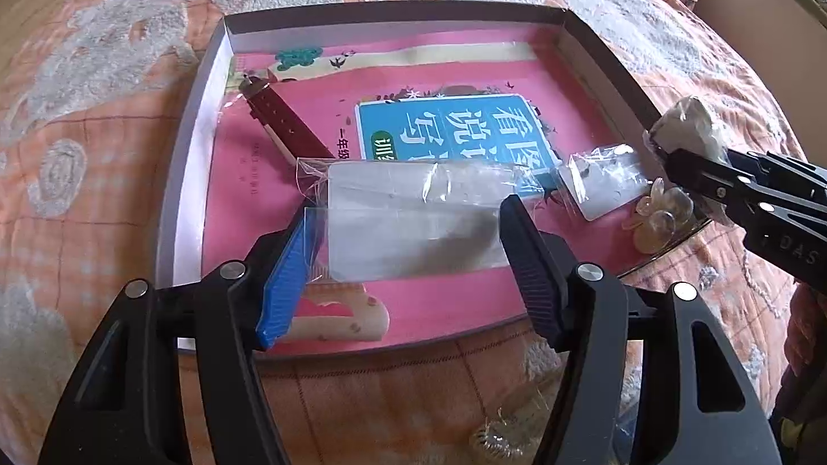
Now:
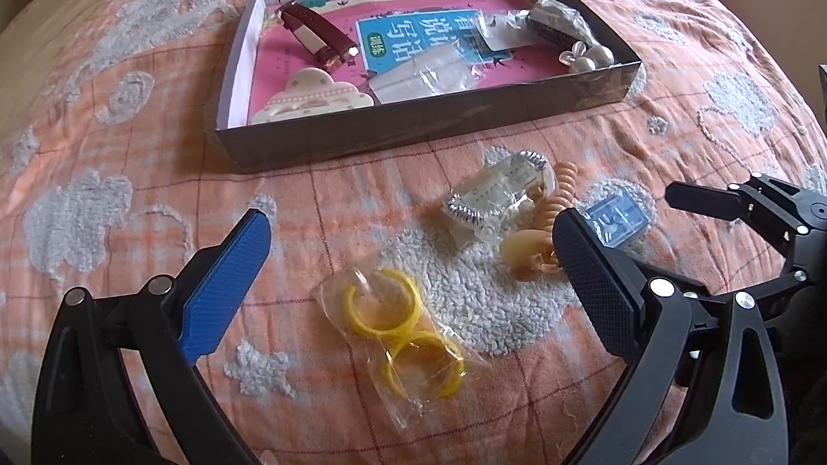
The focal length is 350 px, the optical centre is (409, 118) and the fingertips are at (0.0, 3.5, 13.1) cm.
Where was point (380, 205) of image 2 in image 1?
[391, 427]
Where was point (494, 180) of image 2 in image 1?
[537, 404]
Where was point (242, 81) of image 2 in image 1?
[192, 199]
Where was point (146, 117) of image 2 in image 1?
[77, 221]
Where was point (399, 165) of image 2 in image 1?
[417, 375]
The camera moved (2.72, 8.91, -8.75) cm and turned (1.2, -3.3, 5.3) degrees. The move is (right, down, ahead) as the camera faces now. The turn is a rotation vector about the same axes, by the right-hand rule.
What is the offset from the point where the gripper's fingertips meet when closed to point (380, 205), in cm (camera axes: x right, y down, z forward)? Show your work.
Same point in image 1: (391, 427)
Lens distortion: too large to triangulate
Depth ≈ 19.1 cm
Right of the camera = (x − centre x) × depth ÷ focal length = (380 − 409) × 19.1 ÷ 350 = -1.6 cm
Down from the camera = (y − centre y) × depth ÷ focal length = (205 − 118) × 19.1 ÷ 350 = 4.7 cm
From the fingertips = (right, down, depth) − fingertips = (-1.6, 4.7, 19.1) − (0.0, 3.5, 13.1) = (-1.6, 1.2, 6.0) cm
Between the fingers? no
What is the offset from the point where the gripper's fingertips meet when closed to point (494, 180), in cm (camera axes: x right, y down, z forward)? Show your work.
Same point in image 1: (537, 404)
Lens distortion: too large to triangulate
Depth ≈ 18.9 cm
Right of the camera = (x − centre x) × depth ÷ focal length = (494 − 409) × 18.9 ÷ 350 = 4.6 cm
Down from the camera = (y − centre y) × depth ÷ focal length = (180 − 118) × 18.9 ÷ 350 = 3.3 cm
From the fingertips = (right, down, depth) − fingertips = (4.6, 3.3, 18.9) − (0.0, 3.5, 13.1) = (4.6, -0.2, 5.8) cm
Between the fingers? no
